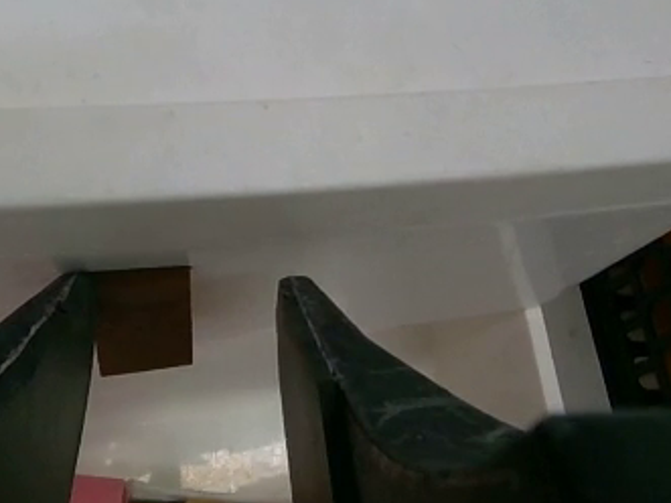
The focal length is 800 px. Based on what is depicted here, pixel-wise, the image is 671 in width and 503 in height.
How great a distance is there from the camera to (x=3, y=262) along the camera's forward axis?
13.7 centimetres

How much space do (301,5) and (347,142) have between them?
1.97 inches

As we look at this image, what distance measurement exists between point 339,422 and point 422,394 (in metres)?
0.014

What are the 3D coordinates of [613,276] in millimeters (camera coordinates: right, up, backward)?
(131, -11, -407)

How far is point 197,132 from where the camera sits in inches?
4.91

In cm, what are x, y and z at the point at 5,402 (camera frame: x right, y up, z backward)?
(-3.6, -1.7, -8.4)

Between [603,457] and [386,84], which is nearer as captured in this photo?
[603,457]

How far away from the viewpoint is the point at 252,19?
0.165 meters

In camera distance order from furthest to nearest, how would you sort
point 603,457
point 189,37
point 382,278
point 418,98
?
point 382,278 → point 189,37 → point 418,98 → point 603,457

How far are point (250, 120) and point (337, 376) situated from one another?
0.050 meters

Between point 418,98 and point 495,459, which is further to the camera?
point 418,98

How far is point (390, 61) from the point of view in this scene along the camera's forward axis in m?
0.168

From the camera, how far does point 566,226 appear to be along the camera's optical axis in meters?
0.173

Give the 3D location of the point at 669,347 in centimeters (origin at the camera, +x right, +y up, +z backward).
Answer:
(14.3, -4.1, -37.3)

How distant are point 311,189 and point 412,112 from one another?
0.023 metres

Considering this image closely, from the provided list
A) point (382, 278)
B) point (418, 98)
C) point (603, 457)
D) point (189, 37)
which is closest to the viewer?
point (603, 457)

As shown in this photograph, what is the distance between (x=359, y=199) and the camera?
0.450ft

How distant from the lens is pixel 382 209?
14.4 cm

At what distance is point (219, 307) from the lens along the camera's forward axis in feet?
0.620

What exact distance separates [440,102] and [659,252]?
10.58 inches

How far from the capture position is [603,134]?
14.6 centimetres

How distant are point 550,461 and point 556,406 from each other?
0.210m

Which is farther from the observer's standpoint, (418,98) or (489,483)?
(418,98)
